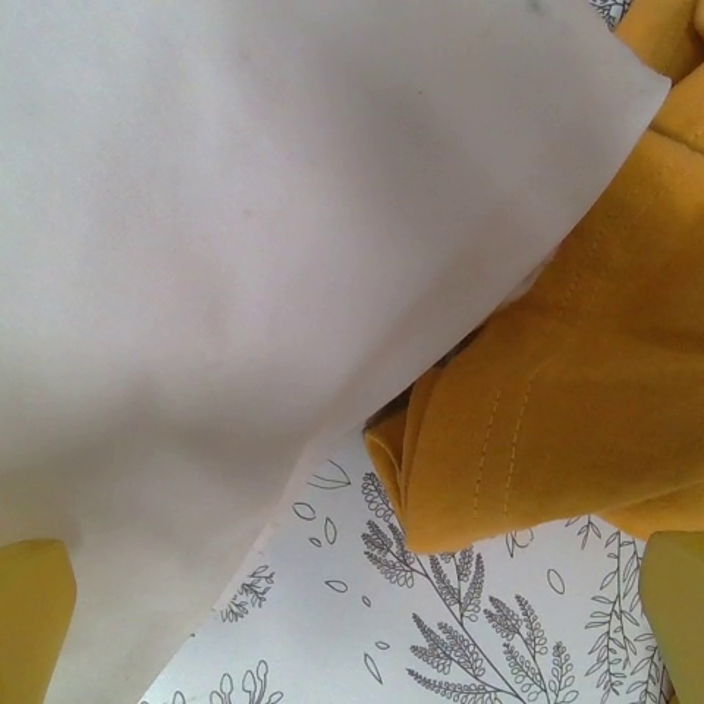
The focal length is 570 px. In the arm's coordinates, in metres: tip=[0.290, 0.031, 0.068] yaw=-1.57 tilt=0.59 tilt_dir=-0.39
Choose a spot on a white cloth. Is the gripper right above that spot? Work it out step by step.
White cloth: at (179, 233)
Going straight down, the gripper lands at: (301, 504)
Error right in the image ~ -0.029 m
Error up in the image ~ 0.055 m
Image right, in the arm's axes = (cos(yaw), sin(yaw)) = (cos(-1.57), sin(-1.57)) = (0.001, -1.000)
Image up, in the arm's axes = (-sin(yaw), cos(yaw)) = (1.000, 0.001)
Move = error right * image right + error up * image up = -0.029 * (0.001, -1.000) + 0.055 * (1.000, 0.001) = (0.055, 0.029) m
Target = tip + move = (0.290, 0.031) + (0.055, 0.029) = (0.345, 0.060) m
Length of the move = sqrt(0.055**2 + 0.029**2) = 0.062 m
Lined up (within 0.02 m)? 0.062 >= 0.02, so no
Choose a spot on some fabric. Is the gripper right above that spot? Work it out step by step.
Fabric: at (635, 395)
Going straight down, the gripper lands at: (301, 504)
Error right in the image ~ 0.064 m
Error up in the image ~ 0.026 m
Image right, in the arm's axes = (cos(yaw), sin(yaw)) = (cos(-1.57), sin(-1.57)) = (0.001, -1.000)
Image up, in the arm's axes = (-sin(yaw), cos(yaw)) = (1.000, 0.001)
Move = error right * image right + error up * image up = 0.064 * (0.001, -1.000) + 0.026 * (1.000, 0.001) = (0.026, -0.064) m
Target = tip + move = (0.290, 0.031) + (0.026, -0.064) = (0.316, -0.033) m
Length of the move = sqrt(0.026**2 + (-0.064)**2) = 0.069 m
Lined up (within 0.02 m)? 0.069 >= 0.02, so no
